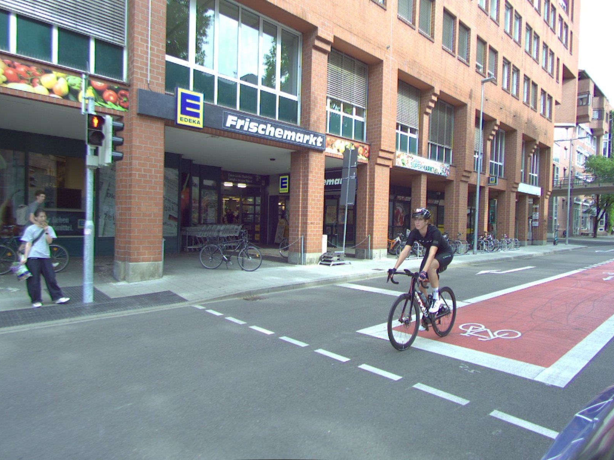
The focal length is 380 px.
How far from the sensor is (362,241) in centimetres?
1525

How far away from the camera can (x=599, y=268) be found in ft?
48.5

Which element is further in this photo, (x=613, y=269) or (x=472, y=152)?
(x=472, y=152)

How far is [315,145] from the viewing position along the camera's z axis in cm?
1232

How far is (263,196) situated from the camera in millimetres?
20080

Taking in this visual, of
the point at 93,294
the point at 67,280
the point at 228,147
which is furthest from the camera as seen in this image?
the point at 228,147

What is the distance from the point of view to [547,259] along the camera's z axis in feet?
62.0

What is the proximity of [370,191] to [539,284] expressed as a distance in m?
6.50

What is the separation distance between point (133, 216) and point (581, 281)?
39.6ft

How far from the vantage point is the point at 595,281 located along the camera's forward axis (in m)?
11.3

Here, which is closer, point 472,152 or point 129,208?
point 129,208

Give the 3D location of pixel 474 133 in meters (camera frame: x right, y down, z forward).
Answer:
(8.70, -4.85, 20.48)

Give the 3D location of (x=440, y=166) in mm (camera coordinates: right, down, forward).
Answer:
(6377, -2955, 18745)

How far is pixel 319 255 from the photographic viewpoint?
1288 centimetres

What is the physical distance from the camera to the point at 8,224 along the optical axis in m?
8.55

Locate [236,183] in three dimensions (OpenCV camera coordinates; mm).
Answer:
(-3719, -2346, 19710)

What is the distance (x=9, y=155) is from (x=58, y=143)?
1306 millimetres

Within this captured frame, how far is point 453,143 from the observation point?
20.4 meters

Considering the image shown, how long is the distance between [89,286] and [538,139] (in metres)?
30.1

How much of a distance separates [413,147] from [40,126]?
1456cm

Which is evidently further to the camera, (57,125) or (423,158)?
(423,158)

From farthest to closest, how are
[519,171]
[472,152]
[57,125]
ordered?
1. [519,171]
2. [472,152]
3. [57,125]

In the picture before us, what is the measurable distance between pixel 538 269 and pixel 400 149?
6.64 metres
